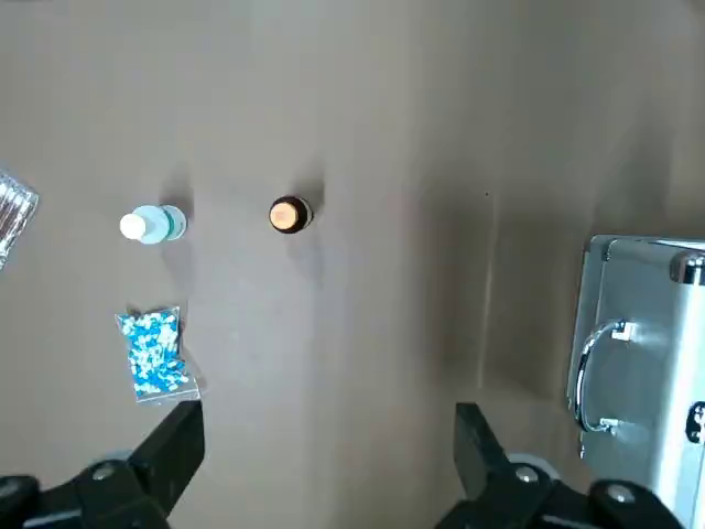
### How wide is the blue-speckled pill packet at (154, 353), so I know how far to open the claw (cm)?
7.9 centimetres

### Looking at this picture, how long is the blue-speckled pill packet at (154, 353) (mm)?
133 millimetres

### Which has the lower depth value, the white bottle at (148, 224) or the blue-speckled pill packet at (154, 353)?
the white bottle

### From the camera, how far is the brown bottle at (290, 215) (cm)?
47.4 centimetres

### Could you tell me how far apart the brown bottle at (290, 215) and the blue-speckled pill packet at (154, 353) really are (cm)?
29.4 centimetres

